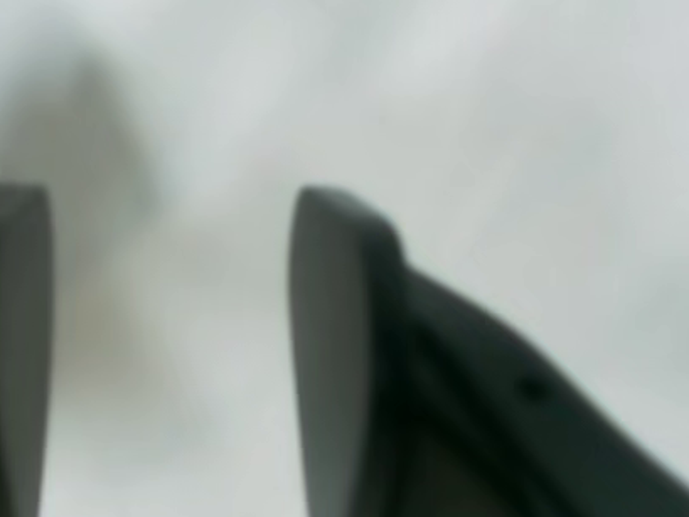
<question>The spot at pixel [80, 207] or the spot at pixel [676, 207]: which one is farther away from the camera? Answer in JSON.</question>
<answer>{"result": "spot at pixel [676, 207]"}</answer>
<question>Say which is more distant from the camera: the spot at pixel [160, 271] or the spot at pixel [642, 287]. Answer in JSON.</question>
<answer>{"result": "spot at pixel [642, 287]"}</answer>
<question>Let me know the depth of the spot at pixel [304, 143]. Report lengths in cm. Answer in JSON.</question>
<answer>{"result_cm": 17.6}</answer>
<question>Need depth of the spot at pixel [120, 233] from the camera. Report lengths in cm. Answer in JSON.</question>
<answer>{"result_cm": 16.6}</answer>
<question>Could you tell me how far apart the spot at pixel [170, 298] and the spot at pixel [120, 233] really are (cm)? Answer in JSON.</question>
<answer>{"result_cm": 1.5}</answer>
<question>What's the camera depth reading for the spot at pixel [170, 298] (cm)? Answer in JSON.</question>
<answer>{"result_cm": 16.9}</answer>
<question>Tell me how far it is between the spot at pixel [642, 287] and the spot at pixel [80, 207]. Report lengths in cm. Answer in JSON.</question>
<answer>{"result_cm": 11.7}</answer>
